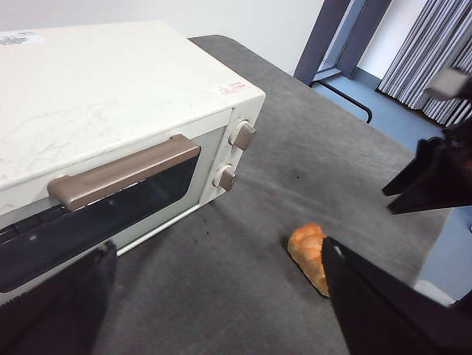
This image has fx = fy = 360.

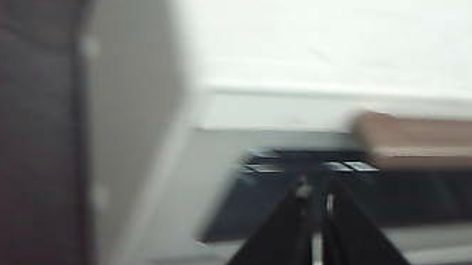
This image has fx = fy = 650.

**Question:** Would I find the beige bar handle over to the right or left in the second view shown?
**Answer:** right

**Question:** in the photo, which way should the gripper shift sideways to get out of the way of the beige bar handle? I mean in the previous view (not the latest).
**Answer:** right

